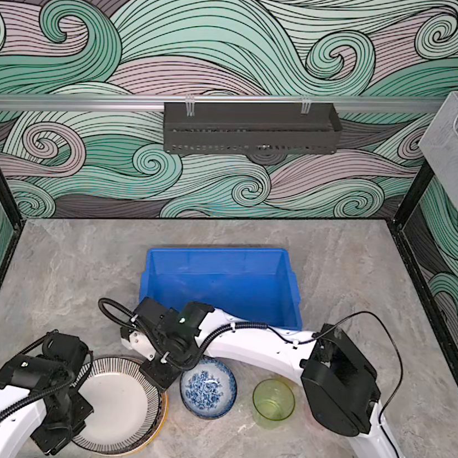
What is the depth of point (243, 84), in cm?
95.1
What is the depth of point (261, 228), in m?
1.216
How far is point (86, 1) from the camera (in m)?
0.817
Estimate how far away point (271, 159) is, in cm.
112.2
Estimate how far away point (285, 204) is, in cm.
123.4
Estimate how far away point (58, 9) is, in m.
0.833
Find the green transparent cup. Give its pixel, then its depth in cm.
(273, 400), 87.2 cm
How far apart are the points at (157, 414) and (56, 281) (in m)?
0.476
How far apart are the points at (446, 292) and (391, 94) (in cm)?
53.2
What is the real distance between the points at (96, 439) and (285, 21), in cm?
92.7
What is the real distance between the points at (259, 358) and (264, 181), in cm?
72.1
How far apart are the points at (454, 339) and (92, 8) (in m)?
1.149
